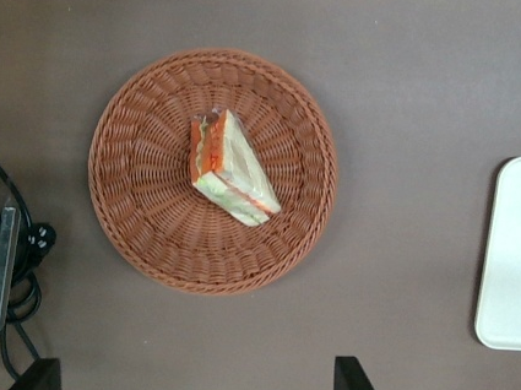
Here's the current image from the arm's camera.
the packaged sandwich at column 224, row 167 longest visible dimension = 0.15 m
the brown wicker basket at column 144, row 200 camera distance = 0.60 m
